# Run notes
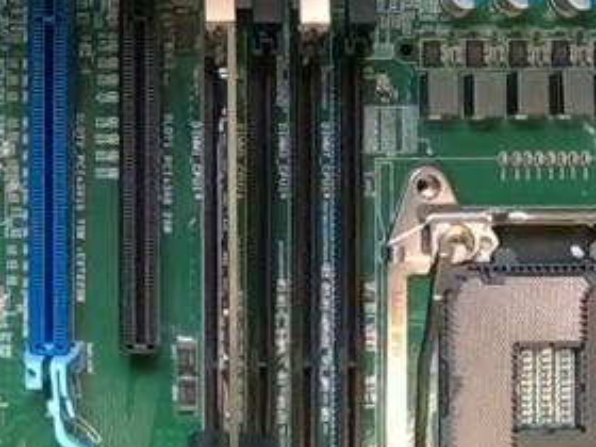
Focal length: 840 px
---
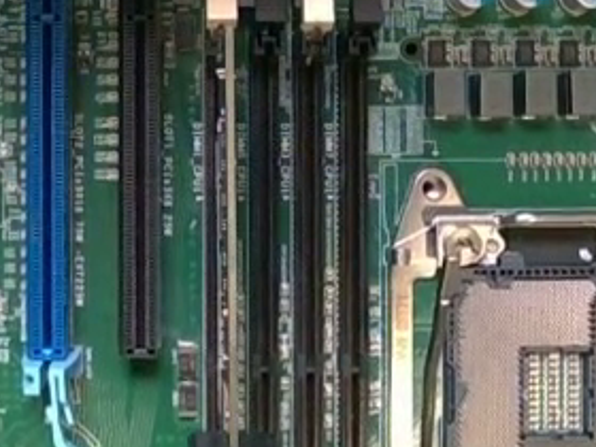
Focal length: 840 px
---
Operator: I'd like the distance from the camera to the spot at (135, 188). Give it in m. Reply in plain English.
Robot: Looking through the camera, the spot at (135, 188) is about 0.189 metres away.
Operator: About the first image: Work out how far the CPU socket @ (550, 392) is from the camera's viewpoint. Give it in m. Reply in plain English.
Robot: The camera is separated from the CPU socket @ (550, 392) by 0.212 metres.
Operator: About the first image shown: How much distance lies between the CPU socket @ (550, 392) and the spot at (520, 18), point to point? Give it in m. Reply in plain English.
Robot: The 3D distance between the CPU socket @ (550, 392) and the spot at (520, 18) comes to 0.089 metres.
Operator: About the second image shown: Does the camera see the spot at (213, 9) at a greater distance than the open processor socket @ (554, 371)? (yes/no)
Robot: No
